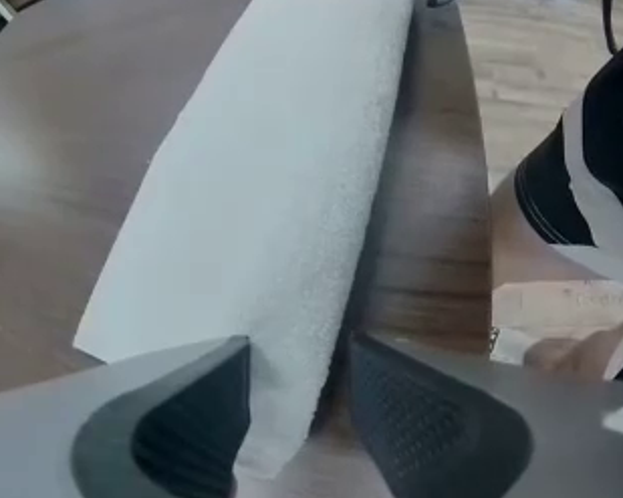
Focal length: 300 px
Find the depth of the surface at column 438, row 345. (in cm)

12.3 centimeters.

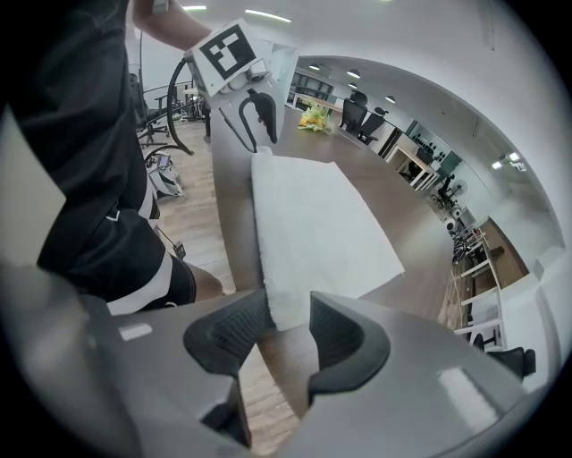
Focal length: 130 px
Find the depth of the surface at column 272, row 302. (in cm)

12.4 centimeters.

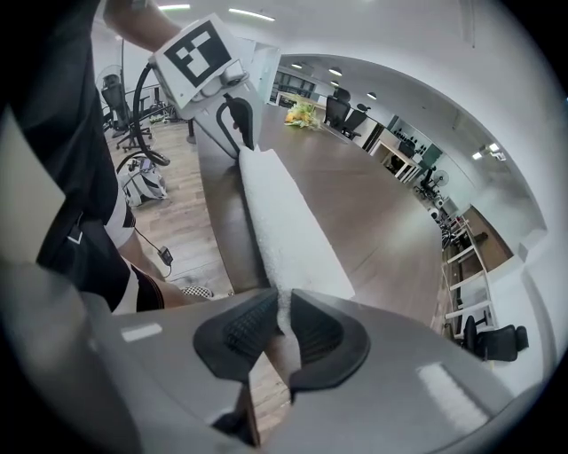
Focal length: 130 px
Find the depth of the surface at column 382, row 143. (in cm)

214.0 centimeters.

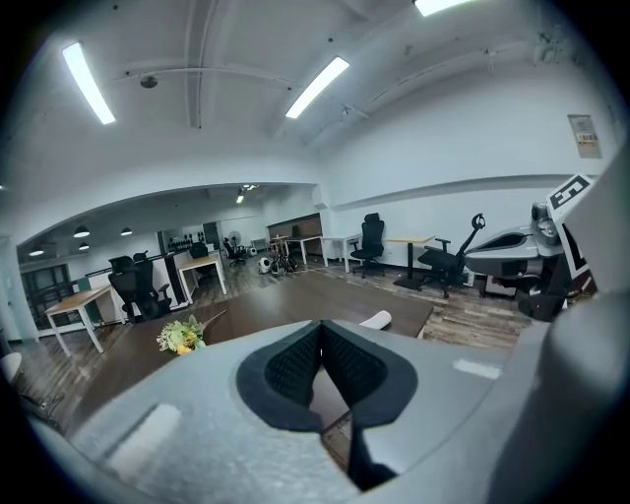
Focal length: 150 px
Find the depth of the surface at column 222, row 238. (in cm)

482.0 centimeters.

